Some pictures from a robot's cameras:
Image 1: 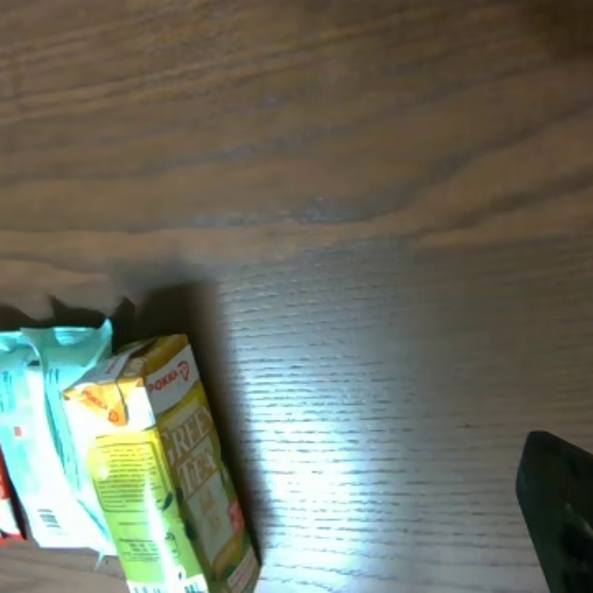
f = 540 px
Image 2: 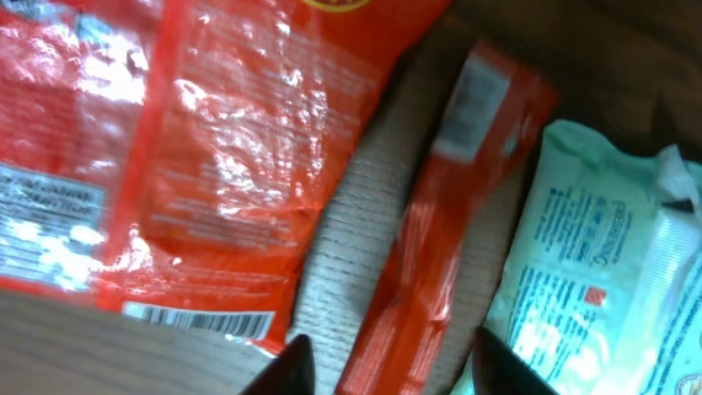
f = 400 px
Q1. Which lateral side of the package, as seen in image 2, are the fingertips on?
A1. left

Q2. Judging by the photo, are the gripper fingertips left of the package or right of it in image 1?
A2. right

